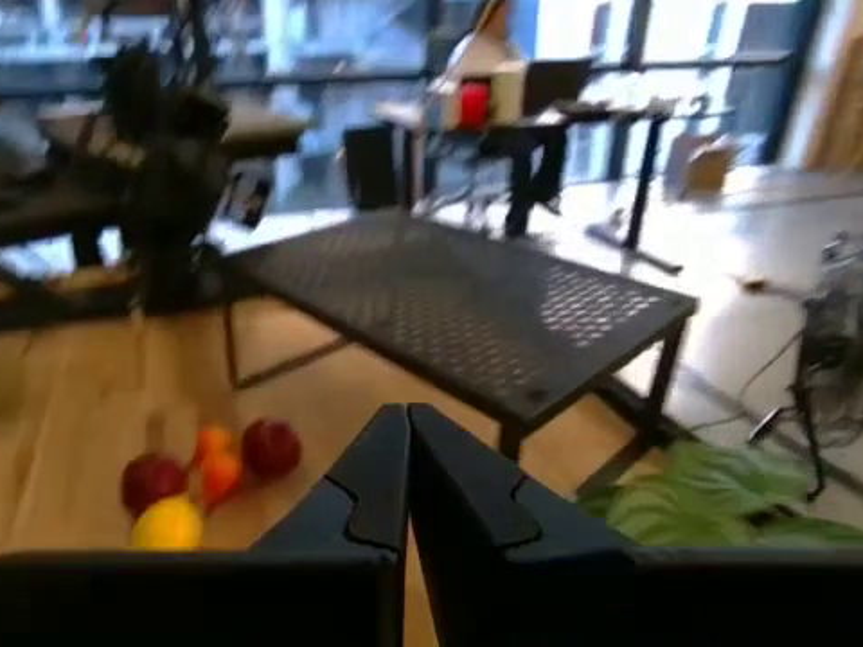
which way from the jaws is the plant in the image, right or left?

right

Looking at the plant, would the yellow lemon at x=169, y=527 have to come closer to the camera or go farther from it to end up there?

closer

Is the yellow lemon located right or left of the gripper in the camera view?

left

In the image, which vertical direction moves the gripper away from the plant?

up

